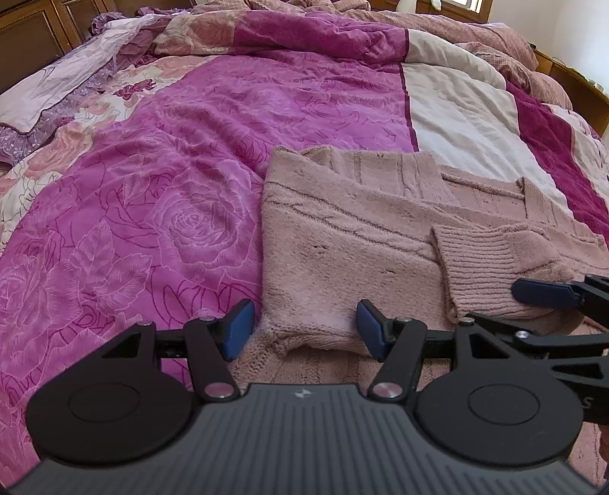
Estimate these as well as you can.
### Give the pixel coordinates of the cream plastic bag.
Not in the image

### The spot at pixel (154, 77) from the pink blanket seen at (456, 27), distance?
1.007 metres

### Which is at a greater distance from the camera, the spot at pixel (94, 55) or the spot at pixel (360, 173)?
The spot at pixel (94, 55)

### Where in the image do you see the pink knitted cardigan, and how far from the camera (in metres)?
(342, 236), 0.191 metres

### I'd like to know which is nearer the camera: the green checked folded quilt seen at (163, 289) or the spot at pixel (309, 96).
Not in this picture

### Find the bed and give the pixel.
(113, 213)

